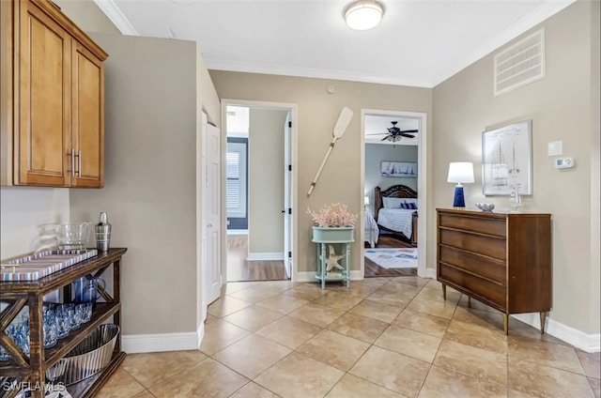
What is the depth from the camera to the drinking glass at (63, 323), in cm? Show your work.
Edge pixels: (60, 304), (63, 338)
Actual span parallel to the image plane: about 18.7 cm
Span in pixels = sqrt((63 - 60)^2 + (338 - 304)^2) = 34 px
Focal length: about 290 px
Distance = focal length * actual span / span in pixels = 290 * 18.7 / 34 = 159.5 cm
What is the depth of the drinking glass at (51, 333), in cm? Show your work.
Edge pixels: (49, 316), (50, 347)
Actual span parallel to the image plane: about 16.2 cm
Span in pixels = sqrt((50 - 49)^2 + (347 - 316)^2) = 31 px
Distance = focal length * actual span / span in pixels = 290 * 16.2 / 31 = 151.5 cm
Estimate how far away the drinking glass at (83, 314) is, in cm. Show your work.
Edge pixels: (83, 303), (83, 323)
Actual span parallel to the image plane: about 12.7 cm
Span in pixels = 323 - 303 = 20 px
Distance = focal length * actual span / span in pixels = 290 * 12.7 / 20 = 184.2 cm
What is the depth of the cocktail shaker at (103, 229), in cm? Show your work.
Edge pixels: (102, 211), (102, 251)
Actual span parallel to the image plane: about 27.1 cm
Span in pixels = 251 - 211 = 40 px
Distance = focal length * actual span / span in pixels = 290 * 27.1 / 40 = 196.5 cm
